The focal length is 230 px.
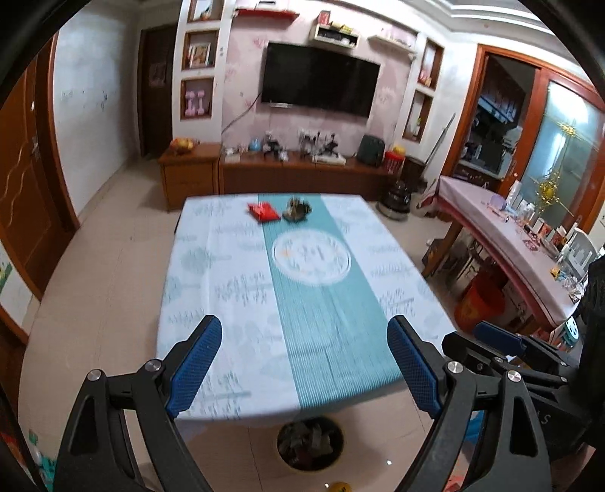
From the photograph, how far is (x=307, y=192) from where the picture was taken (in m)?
2.05

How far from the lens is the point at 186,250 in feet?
1.73

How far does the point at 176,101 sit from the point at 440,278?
8.469ft

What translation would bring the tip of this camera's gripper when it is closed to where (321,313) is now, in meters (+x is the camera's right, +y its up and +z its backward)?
(0.041, -0.081, -0.328)

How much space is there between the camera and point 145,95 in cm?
211.7

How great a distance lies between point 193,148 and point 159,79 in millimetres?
1962

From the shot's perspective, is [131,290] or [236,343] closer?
[236,343]

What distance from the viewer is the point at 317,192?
6.809ft

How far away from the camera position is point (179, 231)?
22.74 inches

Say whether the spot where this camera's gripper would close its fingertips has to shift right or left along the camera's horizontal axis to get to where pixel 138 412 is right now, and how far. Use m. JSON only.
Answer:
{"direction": "left", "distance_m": 0.051}

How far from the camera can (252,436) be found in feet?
2.34

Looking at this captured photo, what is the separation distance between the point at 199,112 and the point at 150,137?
68.76 inches

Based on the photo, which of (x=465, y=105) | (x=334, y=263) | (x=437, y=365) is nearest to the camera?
(x=437, y=365)

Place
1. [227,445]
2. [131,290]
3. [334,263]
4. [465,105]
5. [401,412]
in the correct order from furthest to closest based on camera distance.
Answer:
[465,105] > [131,290] > [401,412] > [227,445] > [334,263]

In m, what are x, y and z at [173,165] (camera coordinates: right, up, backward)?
(-0.954, 0.673, -1.451)

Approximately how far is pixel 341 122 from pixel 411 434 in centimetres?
251.4

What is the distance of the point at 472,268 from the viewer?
51.73 inches

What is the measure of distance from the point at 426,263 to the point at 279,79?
1.98 metres

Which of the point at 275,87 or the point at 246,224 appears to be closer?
the point at 246,224

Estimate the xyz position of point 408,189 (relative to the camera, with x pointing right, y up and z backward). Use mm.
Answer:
(1056, 661, -2060)

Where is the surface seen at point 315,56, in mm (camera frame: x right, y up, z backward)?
(123, 1750, -1477)

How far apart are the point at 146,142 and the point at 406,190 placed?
3.54 meters

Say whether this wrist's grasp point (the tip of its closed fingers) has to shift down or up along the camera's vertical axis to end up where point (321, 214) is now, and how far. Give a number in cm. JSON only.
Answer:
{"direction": "up", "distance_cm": 16.7}

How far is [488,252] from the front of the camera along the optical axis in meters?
0.91

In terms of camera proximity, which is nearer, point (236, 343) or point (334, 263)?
point (236, 343)

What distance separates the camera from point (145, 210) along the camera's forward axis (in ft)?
5.57

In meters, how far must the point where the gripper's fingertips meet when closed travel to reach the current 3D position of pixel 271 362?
0.28
